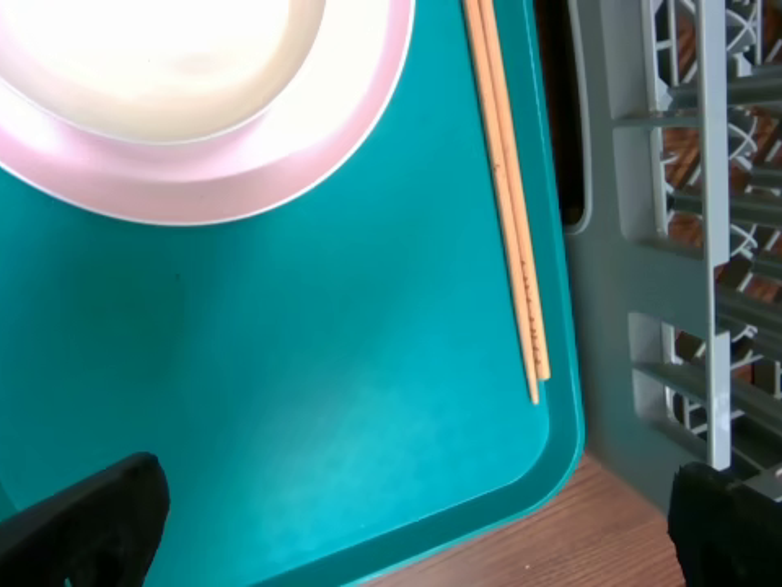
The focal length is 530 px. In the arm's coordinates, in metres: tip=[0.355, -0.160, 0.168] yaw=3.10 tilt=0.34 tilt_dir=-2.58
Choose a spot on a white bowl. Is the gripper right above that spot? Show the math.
White bowl: pixel (155, 72)
Where the gripper would land: (317, 274)
Error right in the picture ≈ -0.062 m
Error up in the picture ≈ 0.088 m
Picture right, in the arm's axes = (cos(yaw), sin(yaw)) = (cos(3.10), sin(3.10)) = (-0.999, 0.042)
Picture up, in the arm's axes = (-sin(yaw), cos(yaw)) = (-0.042, -0.999)
Move = error right · picture right + error up · picture up = -0.062 · (-0.999, 0.042) + 0.088 · (-0.042, -0.999) = (0.058, -0.091) m
Goal = tip + move = (0.355, -0.160) + (0.058, -0.091) = (0.413, -0.251) m
Distance to move = √(0.058² + (-0.091)²) = 0.108 m
Lined up (within 0.02 m)? 0.108 ≥ 0.02, so no
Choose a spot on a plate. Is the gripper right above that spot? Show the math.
Plate: pixel (217, 180)
Where the gripper would land: (317, 274)
Error right in the picture ≈ -0.041 m
Error up in the picture ≈ 0.045 m
Picture right, in the arm's axes = (cos(yaw), sin(yaw)) = (cos(3.10), sin(3.10)) = (-0.999, 0.042)
Picture up, in the arm's axes = (-sin(yaw), cos(yaw)) = (-0.042, -0.999)
Move = error right · picture right + error up · picture up = -0.041 · (-0.999, 0.042) + 0.045 · (-0.042, -0.999) = (0.039, -0.047) m
Goal = tip + move = (0.355, -0.160) + (0.039, -0.047) = (0.394, -0.207) m
Distance to move = √(0.039² + (-0.047)²) = 0.061 m
Lined up (within 0.02 m)? 0.061 ≥ 0.02, so no
